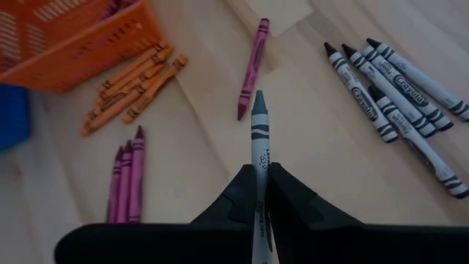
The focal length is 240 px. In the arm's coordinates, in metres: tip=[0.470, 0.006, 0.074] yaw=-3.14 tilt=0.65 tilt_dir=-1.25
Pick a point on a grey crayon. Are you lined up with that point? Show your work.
Grey crayon: at (434, 88)
Where the gripper would land if it went straight down: (273, 182)
Offset right in the image: about 0.113 m
Offset up in the image: about 0.063 m
Image right, in the arm's axes = (cos(yaw), sin(yaw)) = (cos(-3.14), sin(-3.14)) = (-1.000, -0.002)
Image up, in the arm's axes = (-sin(yaw), cos(yaw)) = (0.002, -1.000)
Move = offset right * image right + offset up * image up = 0.113 * (-1.000, -0.002) + 0.063 * (0.002, -1.000) = (-0.113, -0.063) m
New position = tip + move = (0.470, 0.006) + (-0.113, -0.063) = (0.357, -0.057) m
Length of the move = sqrt((-0.113)^2 + (-0.063)^2) = 0.129 m
Lined up (within 0.02 m)? 0.129 >= 0.02, so no
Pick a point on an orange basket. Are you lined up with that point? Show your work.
Orange basket: at (61, 46)
Where the gripper would land if it went straight down: (273, 182)
Offset right in the image: about -0.162 m
Offset up in the image: about 0.104 m
Image right, in the arm's axes = (cos(yaw), sin(yaw)) = (cos(-3.14), sin(-3.14)) = (-1.000, -0.002)
Image up, in the arm's axes = (-sin(yaw), cos(yaw)) = (0.002, -1.000)
Move = offset right * image right + offset up * image up = -0.162 * (-1.000, -0.002) + 0.104 * (0.002, -1.000) = (0.162, -0.104) m
New position = tip + move = (0.470, 0.006) + (0.162, -0.104) = (0.632, -0.098) m
Length of the move = sqrt(0.162^2 + (-0.104)^2) = 0.193 m
Lined up (within 0.02 m)? 0.193 >= 0.02, so no
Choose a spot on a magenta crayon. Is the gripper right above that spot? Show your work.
Magenta crayon: at (262, 31)
Where the gripper would land if it went straight down: (273, 182)
Offset right in the image: about -0.005 m
Offset up in the image: about 0.126 m
Image right, in the arm's axes = (cos(yaw), sin(yaw)) = (cos(-3.14), sin(-3.14)) = (-1.000, -0.002)
Image up, in the arm's axes = (-sin(yaw), cos(yaw)) = (0.002, -1.000)
Move = offset right * image right + offset up * image up = -0.005 * (-1.000, -0.002) + 0.126 * (0.002, -1.000) = (0.005, -0.126) m
New position = tip + move = (0.470, 0.006) + (0.005, -0.126) = (0.475, -0.120) m
Length of the move = sqrt(0.005^2 + (-0.126)^2) = 0.126 m
Lined up (within 0.02 m)? 0.126 >= 0.02, so no
